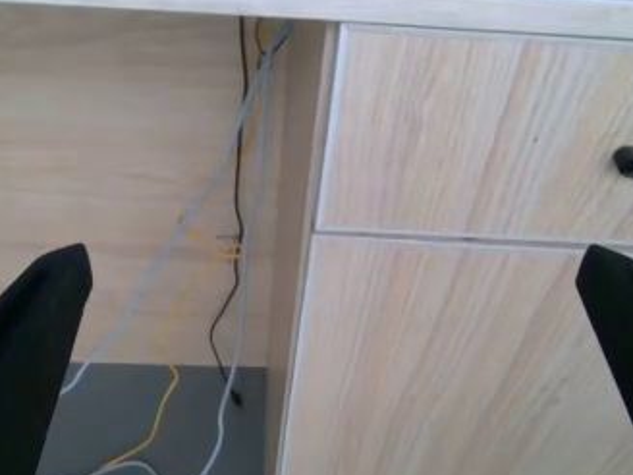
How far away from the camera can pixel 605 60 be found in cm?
31.6

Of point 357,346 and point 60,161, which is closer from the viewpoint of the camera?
point 357,346

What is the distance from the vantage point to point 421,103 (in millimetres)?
321

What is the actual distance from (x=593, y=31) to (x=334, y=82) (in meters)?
0.12

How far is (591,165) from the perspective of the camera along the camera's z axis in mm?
354

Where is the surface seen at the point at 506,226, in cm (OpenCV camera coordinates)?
(11.1, -0.5, 37.4)

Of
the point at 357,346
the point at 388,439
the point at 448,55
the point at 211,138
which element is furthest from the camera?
the point at 211,138

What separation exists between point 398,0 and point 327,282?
0.575ft

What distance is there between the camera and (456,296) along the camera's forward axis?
41.1 centimetres

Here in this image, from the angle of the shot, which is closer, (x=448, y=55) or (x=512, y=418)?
(x=448, y=55)

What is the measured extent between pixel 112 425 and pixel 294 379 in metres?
0.70

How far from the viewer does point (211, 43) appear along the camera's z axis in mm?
722

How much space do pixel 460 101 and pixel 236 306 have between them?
0.75 meters

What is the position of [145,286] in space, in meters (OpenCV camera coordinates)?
(-0.272, 0.081, 0.989)

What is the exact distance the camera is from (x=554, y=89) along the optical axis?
32.3 centimetres

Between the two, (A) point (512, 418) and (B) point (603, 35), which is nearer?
(B) point (603, 35)

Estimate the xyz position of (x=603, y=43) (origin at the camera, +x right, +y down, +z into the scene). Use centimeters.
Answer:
(13.6, -9.1, 31.1)

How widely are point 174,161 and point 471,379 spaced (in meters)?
0.51

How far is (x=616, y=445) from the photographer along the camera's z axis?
0.54 meters

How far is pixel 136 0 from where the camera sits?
0.28 meters

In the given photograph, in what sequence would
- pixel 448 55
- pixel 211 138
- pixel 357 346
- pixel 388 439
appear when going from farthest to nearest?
pixel 211 138 > pixel 388 439 > pixel 357 346 > pixel 448 55

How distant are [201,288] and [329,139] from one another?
0.70 meters

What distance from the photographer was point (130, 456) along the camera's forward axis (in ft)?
3.30
